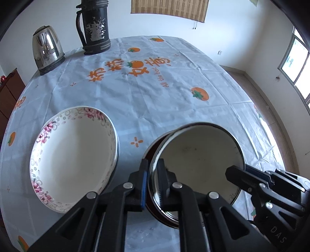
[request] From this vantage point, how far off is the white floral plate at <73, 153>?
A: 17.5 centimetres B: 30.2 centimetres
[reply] A
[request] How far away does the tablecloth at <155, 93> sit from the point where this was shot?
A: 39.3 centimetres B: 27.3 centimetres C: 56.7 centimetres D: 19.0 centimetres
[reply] B
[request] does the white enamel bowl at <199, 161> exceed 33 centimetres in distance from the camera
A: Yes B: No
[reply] B
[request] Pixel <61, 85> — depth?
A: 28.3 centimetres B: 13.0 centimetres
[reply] A
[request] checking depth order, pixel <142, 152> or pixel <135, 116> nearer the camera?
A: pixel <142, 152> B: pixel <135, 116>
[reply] A
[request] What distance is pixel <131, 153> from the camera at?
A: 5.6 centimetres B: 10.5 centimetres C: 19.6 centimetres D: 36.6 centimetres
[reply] C
